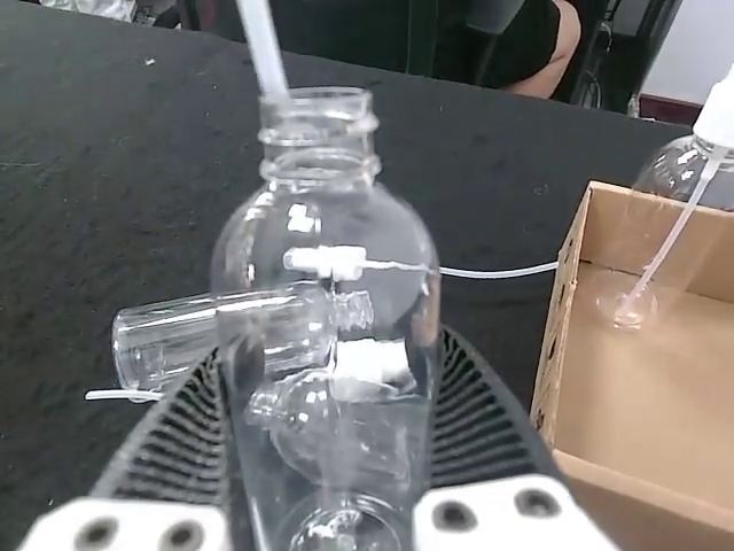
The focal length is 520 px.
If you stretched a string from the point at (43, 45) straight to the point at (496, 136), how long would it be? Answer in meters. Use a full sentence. The straight-line distance between the point at (43, 45) and the point at (496, 136) is 0.443 m.
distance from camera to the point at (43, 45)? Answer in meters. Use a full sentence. The camera depth at the point at (43, 45) is 0.509 m.
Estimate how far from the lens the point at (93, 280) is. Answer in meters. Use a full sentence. In camera coordinates, the point at (93, 280) has a depth of 0.307 m.
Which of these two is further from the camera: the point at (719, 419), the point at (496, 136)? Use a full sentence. Comparing the point at (719, 419) with the point at (496, 136), the object at greater depth is the point at (496, 136).
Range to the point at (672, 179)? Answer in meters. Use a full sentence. The camera is separated from the point at (672, 179) by 0.257 m.
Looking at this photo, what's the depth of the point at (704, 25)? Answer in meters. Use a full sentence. The camera is separated from the point at (704, 25) by 1.598 m.
